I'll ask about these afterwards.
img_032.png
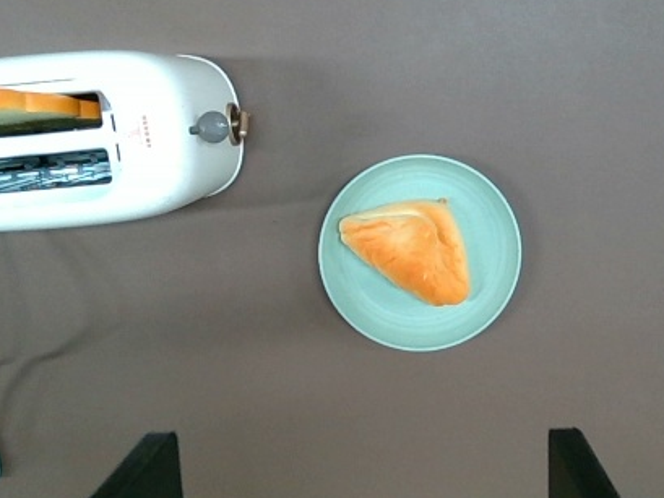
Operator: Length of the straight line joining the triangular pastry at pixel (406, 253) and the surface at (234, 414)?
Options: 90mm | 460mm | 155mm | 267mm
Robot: 267mm
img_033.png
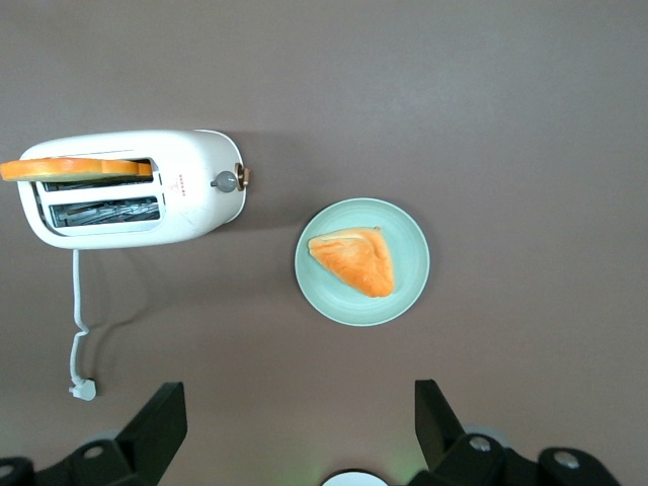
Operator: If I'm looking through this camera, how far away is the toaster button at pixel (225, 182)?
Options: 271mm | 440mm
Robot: 440mm
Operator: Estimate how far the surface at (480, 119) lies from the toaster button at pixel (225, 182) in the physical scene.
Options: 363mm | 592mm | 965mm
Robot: 363mm
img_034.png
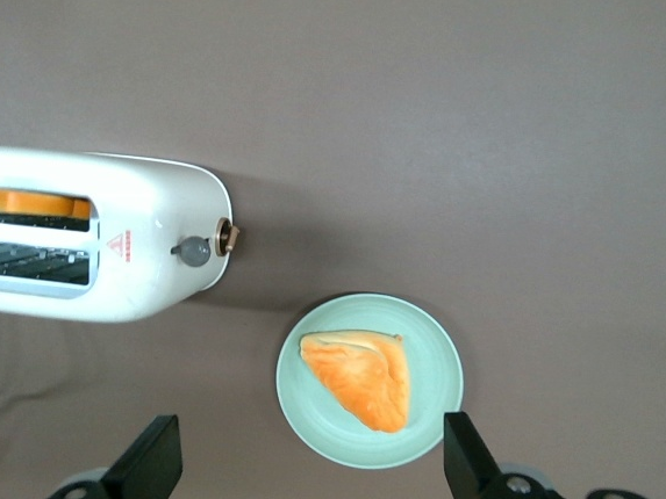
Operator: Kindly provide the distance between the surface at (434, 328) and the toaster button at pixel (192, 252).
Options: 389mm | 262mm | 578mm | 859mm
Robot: 262mm
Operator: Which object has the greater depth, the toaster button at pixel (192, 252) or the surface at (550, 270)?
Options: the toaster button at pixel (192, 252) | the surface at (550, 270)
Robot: the surface at (550, 270)
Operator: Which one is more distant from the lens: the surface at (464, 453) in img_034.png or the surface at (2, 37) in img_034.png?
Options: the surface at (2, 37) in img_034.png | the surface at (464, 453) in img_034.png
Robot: the surface at (2, 37) in img_034.png
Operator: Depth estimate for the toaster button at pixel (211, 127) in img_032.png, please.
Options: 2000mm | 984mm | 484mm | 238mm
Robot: 484mm
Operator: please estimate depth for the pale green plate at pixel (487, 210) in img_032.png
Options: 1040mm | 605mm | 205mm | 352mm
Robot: 605mm
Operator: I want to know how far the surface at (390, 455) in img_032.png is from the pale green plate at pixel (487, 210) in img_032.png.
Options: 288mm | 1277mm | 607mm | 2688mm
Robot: 288mm
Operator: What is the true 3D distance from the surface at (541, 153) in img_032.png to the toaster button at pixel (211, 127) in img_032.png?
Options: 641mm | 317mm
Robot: 317mm
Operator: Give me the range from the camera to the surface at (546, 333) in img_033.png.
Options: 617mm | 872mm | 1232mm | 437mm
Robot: 617mm
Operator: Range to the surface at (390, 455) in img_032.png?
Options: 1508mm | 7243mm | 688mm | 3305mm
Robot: 688mm
